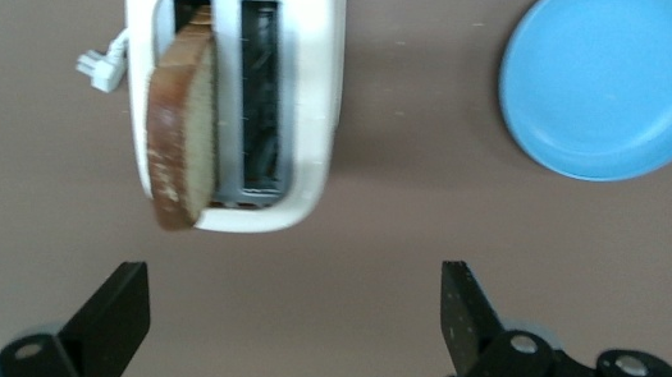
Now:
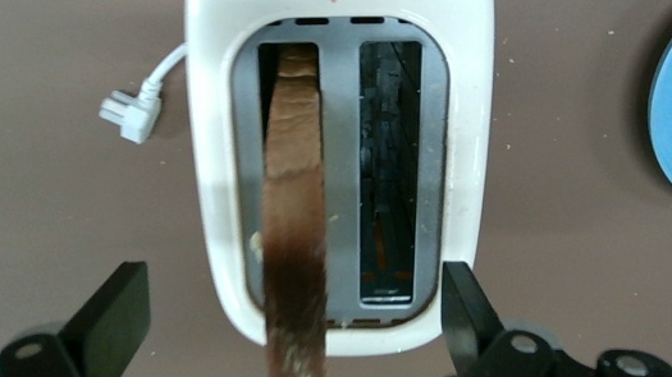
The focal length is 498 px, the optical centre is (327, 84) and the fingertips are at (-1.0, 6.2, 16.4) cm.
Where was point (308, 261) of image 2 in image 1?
[172, 108]
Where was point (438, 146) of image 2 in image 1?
[292, 73]
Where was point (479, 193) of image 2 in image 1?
[328, 112]
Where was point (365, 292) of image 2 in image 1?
[248, 185]
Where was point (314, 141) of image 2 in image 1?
[192, 51]
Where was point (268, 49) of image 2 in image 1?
[182, 3]
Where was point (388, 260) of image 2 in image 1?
[272, 170]
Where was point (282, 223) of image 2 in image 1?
[159, 87]
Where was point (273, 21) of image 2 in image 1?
out of view
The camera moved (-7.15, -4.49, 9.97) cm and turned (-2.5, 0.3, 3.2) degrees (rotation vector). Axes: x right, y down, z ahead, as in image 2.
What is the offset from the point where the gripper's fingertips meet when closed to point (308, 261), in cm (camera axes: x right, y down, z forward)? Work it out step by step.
Match in image 1: (172, 108)
Lens distortion: small
With the camera's turn undone = (172, 108) rotated by (2.5, -0.3, -3.2) degrees = (170, 95)
Disparity in y = 95 - 261 = -166 px
Pixels from centre = 95 - 84 = 11 px
Depth = (focal length * move down - pixels from centre * move ahead) / disparity = (498 * (-4.49) - 11 * 9.97) / (-166) = (-2236.02 - 109.67) / (-166) = -2345.69 / (-166) = 14.1 cm
Right of the camera = (x - centre x) * depth / focal length = (308 - 327) * 14.1 / 498 = -0.5 cm
Down from the camera = (y - centre y) * depth / focal length = (261 - 84) * 14.1 / 498 = 5.0 cm
From the fingertips = (right, down, depth) - fingertips = (-0.5, 5.0, 14.1) - (-1.0, 6.2, 16.4) = (0.5, -1.2, -2.3) cm
Between the fingers? maybe
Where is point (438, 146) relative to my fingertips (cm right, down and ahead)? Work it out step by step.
Match in image 1: (292, 73)
Lens distortion: small
With the camera's turn undone = (292, 73) rotated by (2.5, -0.3, -3.2) degrees = (288, 53)
Disparity in x = 288 - 438 = -150 px
Pixels from centre = 288 - 327 = -39 px
Depth = (focal length * move right - pixels from centre * move ahead) / disparity = (498 * (-7.15) - (-39) * 9.97) / (-150) = (-3560.7 - (-388.83)) / (-150) = -3171.87 / (-150) = 21.1 cm
Right of the camera = (x - centre x) * depth / focal length = (438 - 327) * 21.1 / 498 = 4.7 cm
Down from the camera = (y - centre y) * depth / focal length = (146 - 84) * 21.1 / 498 = 2.6 cm
From the fingertips = (right, down, depth) - fingertips = (4.7, 2.6, 21.1) - (-1.0, 6.2, 16.4) = (5.7, -3.6, 4.7) cm
Between the fingers? no
